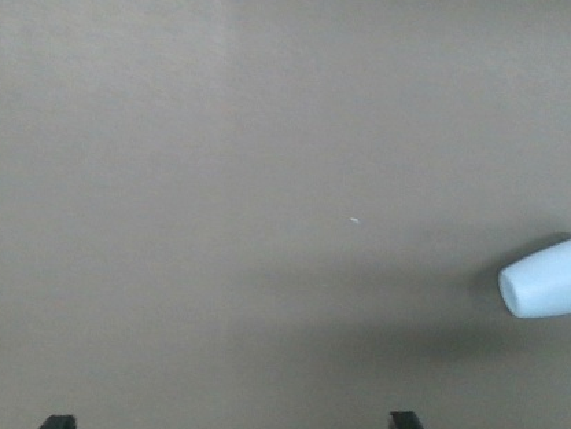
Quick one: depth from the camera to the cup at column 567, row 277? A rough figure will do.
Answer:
21 in, roughly.
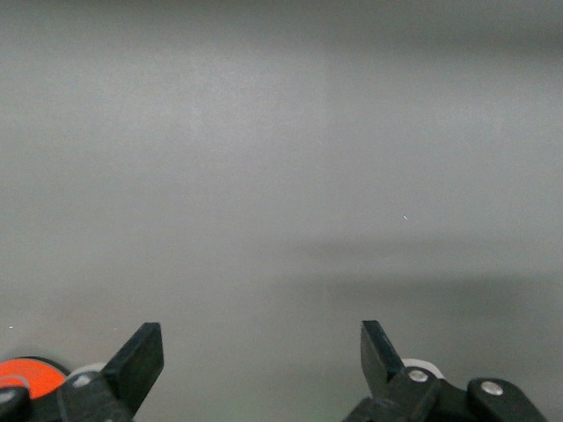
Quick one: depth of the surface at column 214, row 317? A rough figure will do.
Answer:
24 in, roughly.
